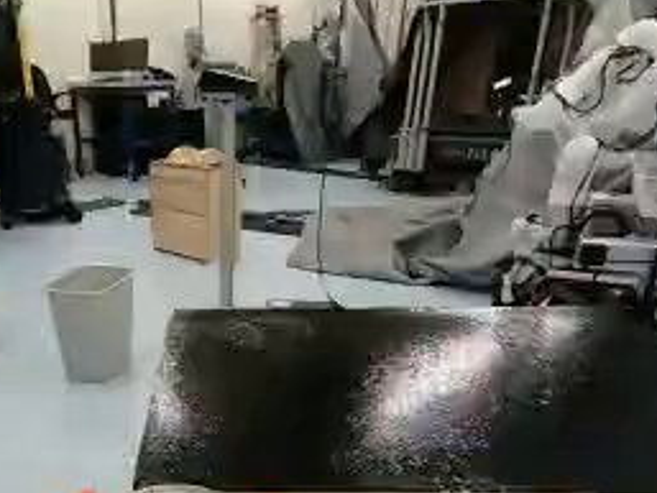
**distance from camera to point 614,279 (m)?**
2.401 m

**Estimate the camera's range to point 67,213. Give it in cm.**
497.7 cm

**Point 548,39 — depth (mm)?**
5158 mm

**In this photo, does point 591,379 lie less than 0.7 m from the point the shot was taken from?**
yes

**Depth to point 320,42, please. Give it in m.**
8.421 m

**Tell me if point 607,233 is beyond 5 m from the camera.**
no

